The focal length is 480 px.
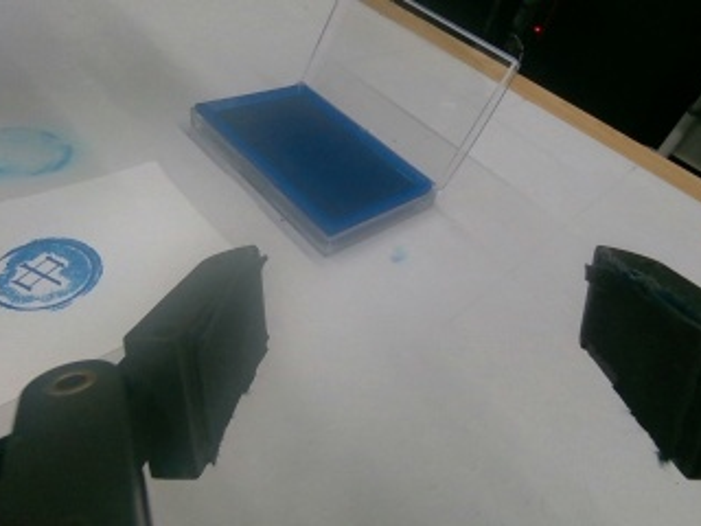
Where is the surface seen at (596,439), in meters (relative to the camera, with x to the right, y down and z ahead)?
(0.109, 0.078, 0.201)

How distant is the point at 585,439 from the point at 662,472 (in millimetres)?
35

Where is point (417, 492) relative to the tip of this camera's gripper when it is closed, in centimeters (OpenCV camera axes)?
(0.7, 7.8, 6.3)

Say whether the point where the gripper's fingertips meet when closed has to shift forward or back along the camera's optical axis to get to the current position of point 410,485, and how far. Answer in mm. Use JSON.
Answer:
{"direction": "forward", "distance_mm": 64}

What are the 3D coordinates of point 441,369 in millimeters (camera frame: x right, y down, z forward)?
(41, 48, 213)

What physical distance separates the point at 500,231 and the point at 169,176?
0.20 metres

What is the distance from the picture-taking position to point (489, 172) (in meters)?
0.34

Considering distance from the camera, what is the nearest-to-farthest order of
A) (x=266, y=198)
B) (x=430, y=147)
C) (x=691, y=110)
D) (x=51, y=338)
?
(x=51, y=338) < (x=266, y=198) < (x=430, y=147) < (x=691, y=110)

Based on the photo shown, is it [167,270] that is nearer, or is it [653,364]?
[653,364]

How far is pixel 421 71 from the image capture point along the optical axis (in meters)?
0.29

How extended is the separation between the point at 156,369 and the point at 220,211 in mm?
205

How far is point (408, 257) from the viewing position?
261 millimetres

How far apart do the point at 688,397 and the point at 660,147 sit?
5.725ft

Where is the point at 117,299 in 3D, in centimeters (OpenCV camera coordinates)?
(-9.9, 1.5, 21.1)

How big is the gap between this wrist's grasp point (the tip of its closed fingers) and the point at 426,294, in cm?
13.5

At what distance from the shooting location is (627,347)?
0.269ft

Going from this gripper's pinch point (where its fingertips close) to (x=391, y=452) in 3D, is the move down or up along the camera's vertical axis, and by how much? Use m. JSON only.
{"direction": "down", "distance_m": 0.067}

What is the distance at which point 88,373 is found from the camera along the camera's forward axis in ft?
0.21

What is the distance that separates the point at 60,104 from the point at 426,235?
0.24 meters

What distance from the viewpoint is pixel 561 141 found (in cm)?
39.5

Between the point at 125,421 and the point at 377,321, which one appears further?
the point at 377,321

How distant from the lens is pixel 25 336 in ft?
0.63

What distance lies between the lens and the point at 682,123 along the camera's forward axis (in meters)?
1.41

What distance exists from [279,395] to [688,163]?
1.73 m

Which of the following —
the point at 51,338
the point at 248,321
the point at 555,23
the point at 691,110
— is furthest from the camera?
the point at 555,23

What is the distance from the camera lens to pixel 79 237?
9.10 inches

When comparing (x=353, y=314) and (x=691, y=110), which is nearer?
(x=353, y=314)
